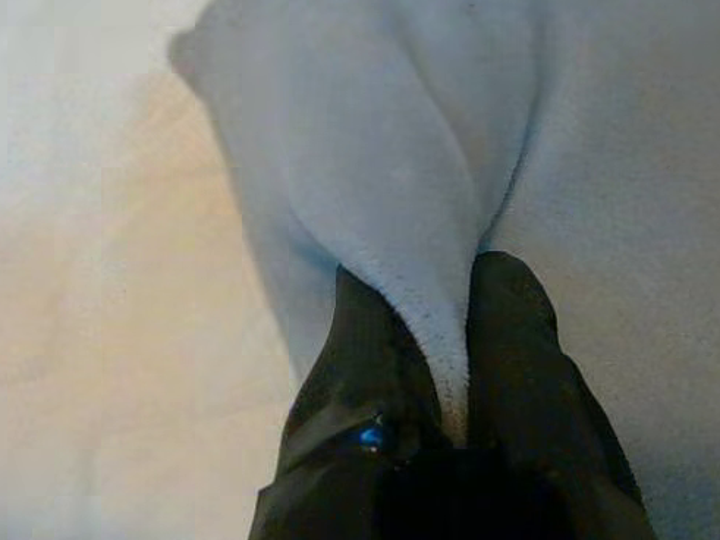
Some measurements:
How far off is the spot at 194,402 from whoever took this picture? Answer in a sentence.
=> The estimated depth of the spot at 194,402 from the camera is 24 cm.
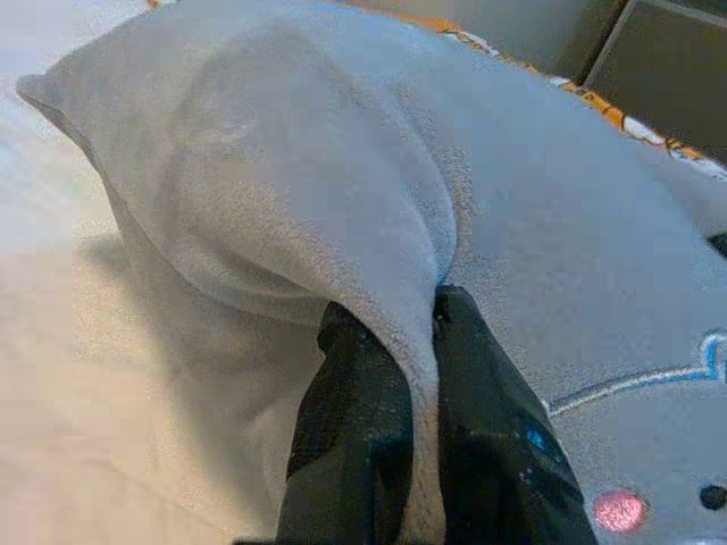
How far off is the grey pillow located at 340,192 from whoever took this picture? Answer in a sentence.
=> The estimated depth of the grey pillow located at 340,192 from the camera is 8 cm.
